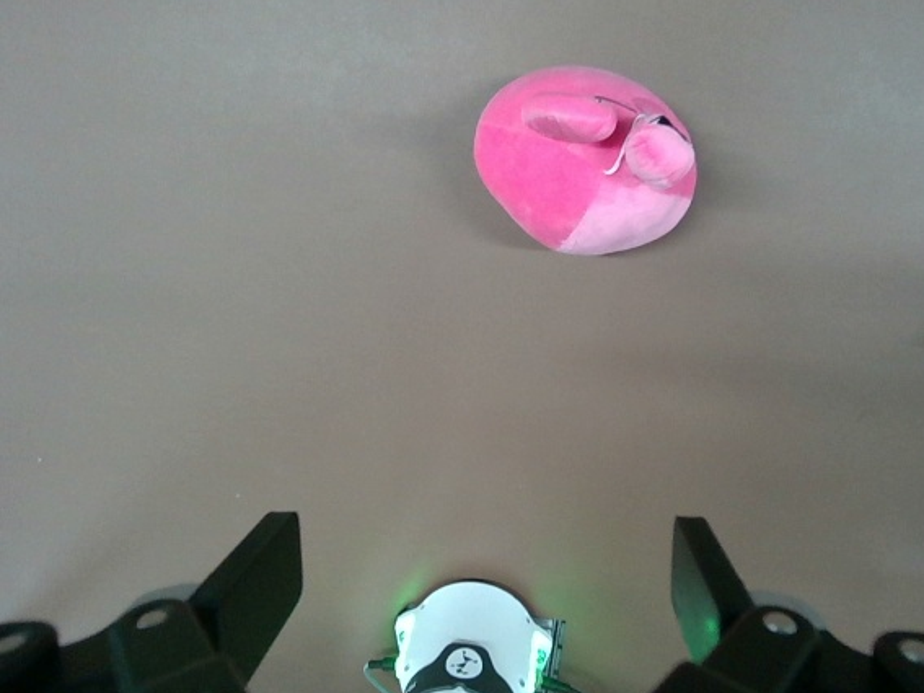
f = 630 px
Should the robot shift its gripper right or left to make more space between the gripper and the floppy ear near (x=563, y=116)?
left

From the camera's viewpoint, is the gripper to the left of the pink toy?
Yep.

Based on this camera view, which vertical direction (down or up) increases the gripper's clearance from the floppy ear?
down

